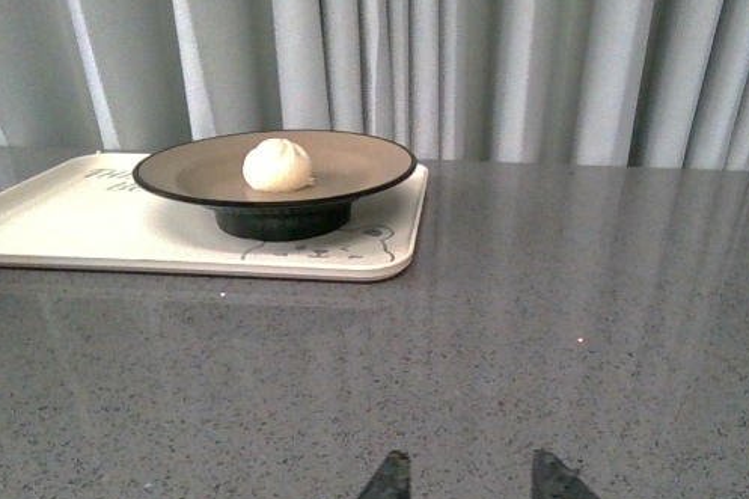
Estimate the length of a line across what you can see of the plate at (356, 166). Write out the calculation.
Physical size ≈ 18.3 cm
Edge pixels: (139, 184), (395, 184)
Size in pixels = 395 - 139 = 256 px
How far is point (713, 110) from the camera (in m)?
0.663
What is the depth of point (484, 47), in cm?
65.4
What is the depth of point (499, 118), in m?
0.689
